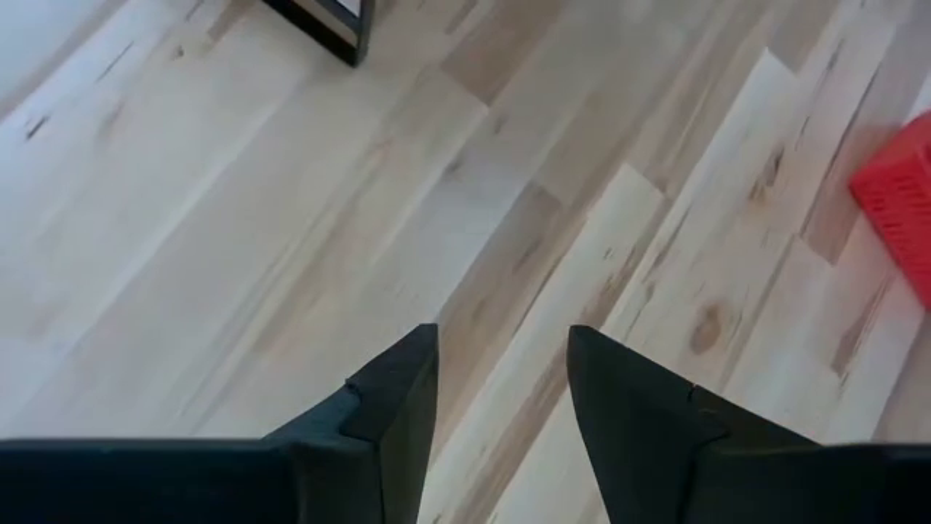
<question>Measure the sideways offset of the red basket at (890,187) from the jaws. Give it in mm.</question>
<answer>right by 280 mm</answer>
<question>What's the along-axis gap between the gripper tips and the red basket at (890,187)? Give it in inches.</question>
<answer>about 8.8 in</answer>
